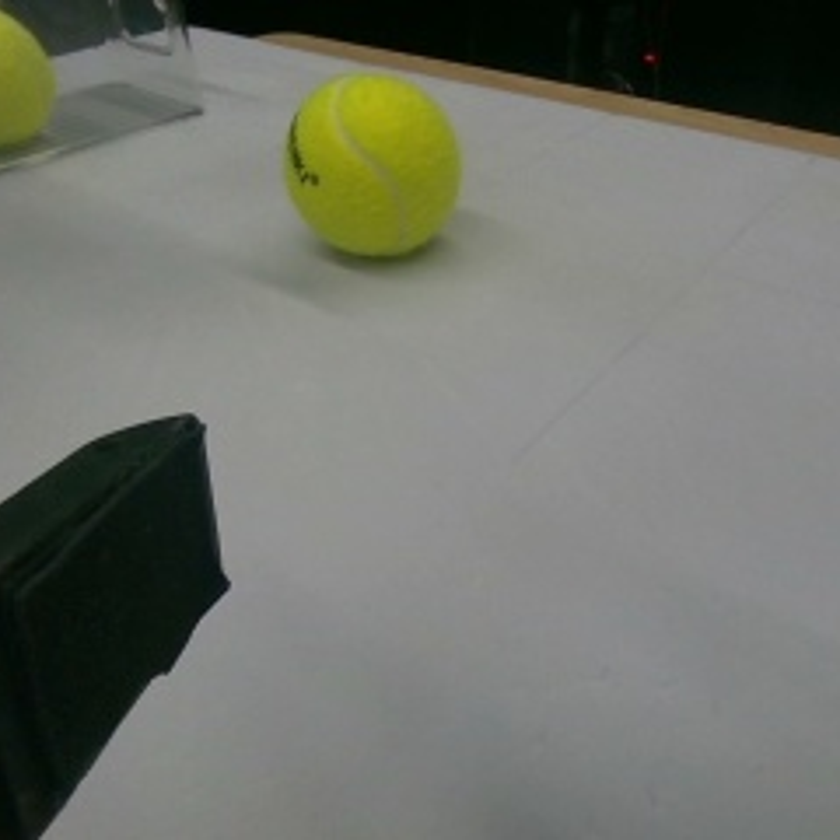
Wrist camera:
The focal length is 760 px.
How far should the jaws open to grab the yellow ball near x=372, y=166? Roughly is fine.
That'd be about 0.06m.
